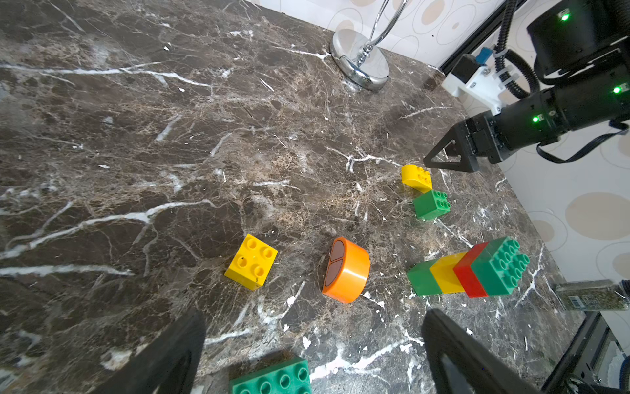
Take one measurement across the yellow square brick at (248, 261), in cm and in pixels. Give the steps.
Physical span: about 3.1 cm
Edge pixels: (236, 254), (268, 273)
Span in the image = sqrt((268 - 236)^2 + (273 - 254)^2) = 37 px
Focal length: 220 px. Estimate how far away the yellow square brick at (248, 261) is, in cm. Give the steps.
Distance from the camera = focal length * physical span / span in the image = 220 * 3.1 / 37 = 18.4 cm
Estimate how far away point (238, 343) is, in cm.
19.3
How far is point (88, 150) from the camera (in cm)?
20.0
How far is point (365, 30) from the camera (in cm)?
55.9
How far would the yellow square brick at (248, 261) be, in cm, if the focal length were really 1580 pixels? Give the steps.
Distance from the camera = focal length * physical span / span in the image = 1580 * 3.1 / 37 = 132.4 cm
